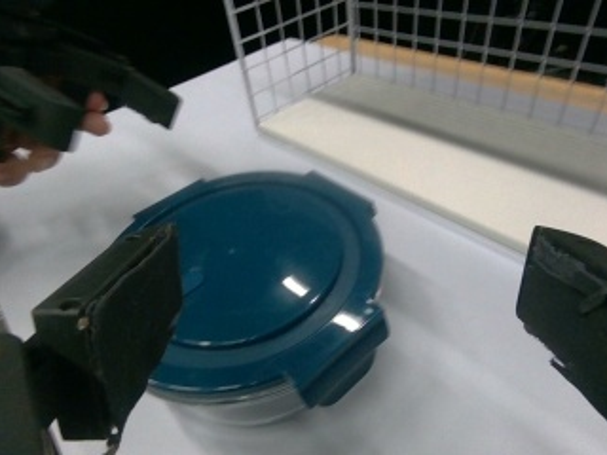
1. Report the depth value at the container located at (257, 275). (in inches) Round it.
8
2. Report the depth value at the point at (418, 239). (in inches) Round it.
12
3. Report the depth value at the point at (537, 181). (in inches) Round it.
12
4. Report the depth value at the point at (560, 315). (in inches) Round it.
3
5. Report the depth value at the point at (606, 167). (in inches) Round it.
12
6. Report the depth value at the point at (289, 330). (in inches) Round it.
7
